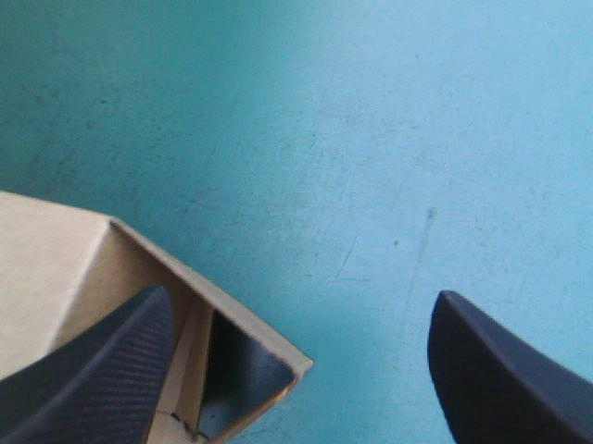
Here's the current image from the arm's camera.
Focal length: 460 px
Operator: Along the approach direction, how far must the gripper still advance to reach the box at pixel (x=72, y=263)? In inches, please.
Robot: 2.7
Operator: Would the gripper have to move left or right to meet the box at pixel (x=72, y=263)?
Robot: left
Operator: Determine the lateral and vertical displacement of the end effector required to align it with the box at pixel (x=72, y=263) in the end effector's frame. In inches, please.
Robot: left 3.8, down 0.8
